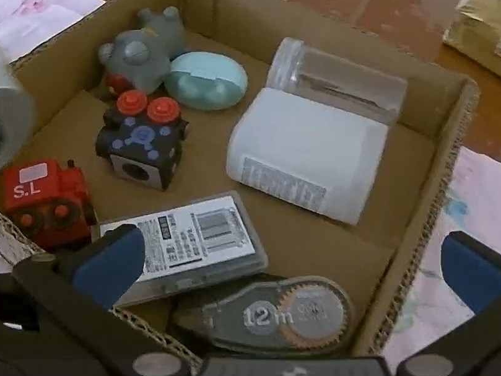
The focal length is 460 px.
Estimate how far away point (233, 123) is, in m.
0.315
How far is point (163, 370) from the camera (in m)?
0.055
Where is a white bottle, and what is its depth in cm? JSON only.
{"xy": [304, 153], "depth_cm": 25.2}
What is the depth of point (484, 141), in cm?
36.8
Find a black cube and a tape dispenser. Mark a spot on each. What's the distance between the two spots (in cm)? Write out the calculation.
Black cube: at (140, 140), depth ≈ 25.2 cm
Tape dispenser: at (285, 313), depth ≈ 20.7 cm
Difference across the image ≈ 11.6 cm
Depth difference = 25.2 - 20.7 = 4.5 cm
Distance = √(difference across the image² + depth difference²) = √(11.6² + 4.5²) = 12.4 cm
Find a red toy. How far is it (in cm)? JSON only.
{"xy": [47, 198], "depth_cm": 21.9}
